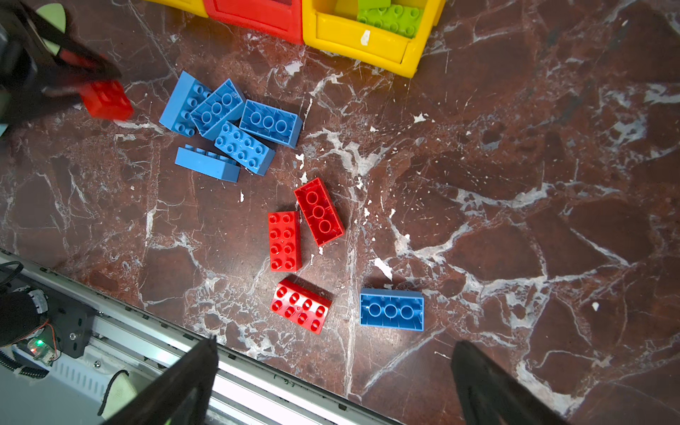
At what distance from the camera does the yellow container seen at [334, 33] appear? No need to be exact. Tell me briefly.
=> 0.23 m from the camera.
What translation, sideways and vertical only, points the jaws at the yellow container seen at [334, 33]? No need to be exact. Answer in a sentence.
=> Shift it 0.01 m right and 0.13 m up.
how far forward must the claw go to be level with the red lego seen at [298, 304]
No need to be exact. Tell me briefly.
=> 0.14 m or so.
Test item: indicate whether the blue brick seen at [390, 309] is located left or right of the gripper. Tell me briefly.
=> Should be right.
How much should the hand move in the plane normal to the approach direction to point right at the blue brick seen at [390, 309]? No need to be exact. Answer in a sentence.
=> Shift 0.07 m right and 0.11 m down.
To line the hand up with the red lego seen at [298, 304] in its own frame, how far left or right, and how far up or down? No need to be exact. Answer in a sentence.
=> Move 0.03 m left and 0.12 m down.
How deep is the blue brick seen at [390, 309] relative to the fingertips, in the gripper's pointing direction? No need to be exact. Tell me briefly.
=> Close to 0.12 m.
